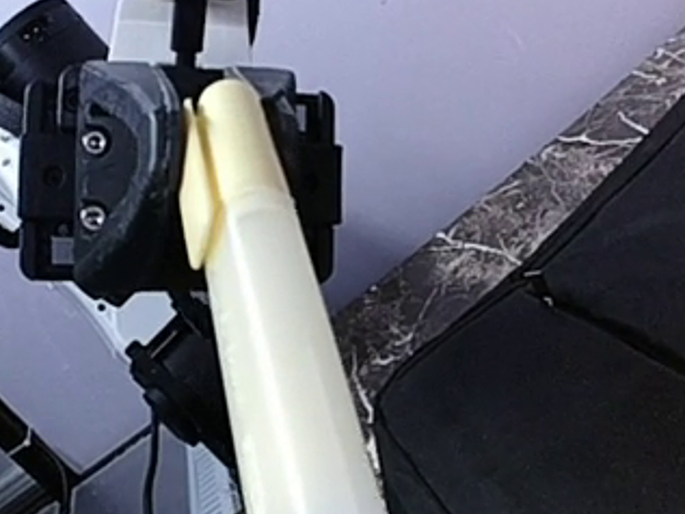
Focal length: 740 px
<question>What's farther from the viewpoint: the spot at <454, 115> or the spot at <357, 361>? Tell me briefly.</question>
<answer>Probably the spot at <454, 115>.</answer>
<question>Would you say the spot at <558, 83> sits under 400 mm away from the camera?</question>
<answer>No.</answer>
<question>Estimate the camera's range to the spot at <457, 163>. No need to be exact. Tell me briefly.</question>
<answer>The depth is 777 mm.</answer>
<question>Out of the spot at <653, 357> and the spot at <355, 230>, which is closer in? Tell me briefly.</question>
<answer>The spot at <653, 357> is closer.</answer>
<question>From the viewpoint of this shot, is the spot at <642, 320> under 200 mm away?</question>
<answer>No.</answer>
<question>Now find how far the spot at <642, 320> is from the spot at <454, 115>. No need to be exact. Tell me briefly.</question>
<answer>485 mm</answer>
